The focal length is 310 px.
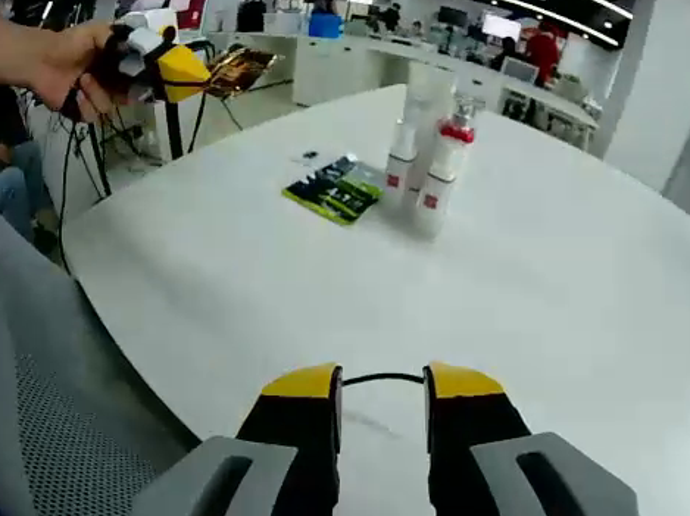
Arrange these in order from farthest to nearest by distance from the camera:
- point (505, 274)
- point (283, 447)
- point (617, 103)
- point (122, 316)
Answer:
point (617, 103), point (505, 274), point (122, 316), point (283, 447)

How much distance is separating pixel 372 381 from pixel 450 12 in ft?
19.200

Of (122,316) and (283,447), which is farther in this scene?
(122,316)

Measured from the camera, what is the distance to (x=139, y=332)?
0.228m

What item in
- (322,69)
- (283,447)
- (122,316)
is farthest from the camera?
(322,69)

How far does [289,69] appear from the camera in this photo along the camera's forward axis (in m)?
3.293

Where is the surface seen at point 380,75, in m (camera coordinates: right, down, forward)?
(0.300, -1.737, 2.598)

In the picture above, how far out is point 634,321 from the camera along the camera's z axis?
0.268m

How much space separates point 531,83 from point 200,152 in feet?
11.193

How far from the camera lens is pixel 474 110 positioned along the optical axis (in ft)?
0.938

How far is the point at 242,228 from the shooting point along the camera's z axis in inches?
13.43

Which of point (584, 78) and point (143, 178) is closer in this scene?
point (143, 178)

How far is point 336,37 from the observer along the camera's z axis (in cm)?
250.8

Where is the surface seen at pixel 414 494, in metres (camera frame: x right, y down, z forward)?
(0.039, 0.159, 0.159)

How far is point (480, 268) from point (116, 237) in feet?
1.424

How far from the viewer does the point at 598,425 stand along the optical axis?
7.05 inches

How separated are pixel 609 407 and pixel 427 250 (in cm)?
26.8

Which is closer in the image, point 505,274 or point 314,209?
point 505,274

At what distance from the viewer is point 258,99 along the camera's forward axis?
2965 mm

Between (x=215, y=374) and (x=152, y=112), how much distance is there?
1.927 meters

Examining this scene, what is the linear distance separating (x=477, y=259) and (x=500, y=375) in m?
0.150

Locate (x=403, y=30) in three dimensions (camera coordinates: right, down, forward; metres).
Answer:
(0.889, -3.837, 4.162)

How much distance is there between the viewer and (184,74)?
19.0 centimetres
